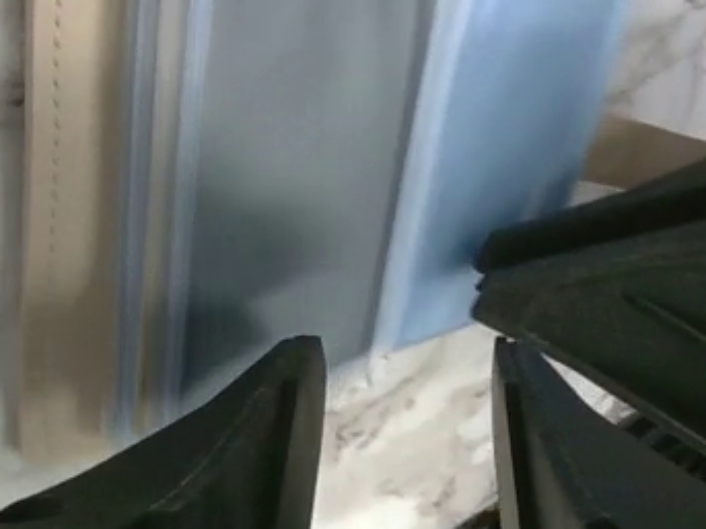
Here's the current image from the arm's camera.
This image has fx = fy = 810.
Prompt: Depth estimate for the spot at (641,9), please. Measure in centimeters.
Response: About 23 cm from the camera.

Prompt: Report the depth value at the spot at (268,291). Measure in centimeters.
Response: I'd say 17 cm.

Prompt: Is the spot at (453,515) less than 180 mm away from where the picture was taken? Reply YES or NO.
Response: NO

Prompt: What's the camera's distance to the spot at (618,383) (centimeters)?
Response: The camera is 19 cm from the spot at (618,383).

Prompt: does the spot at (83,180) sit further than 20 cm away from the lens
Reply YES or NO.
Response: NO

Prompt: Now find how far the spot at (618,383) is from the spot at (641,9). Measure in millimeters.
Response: Somewhere around 115 mm.

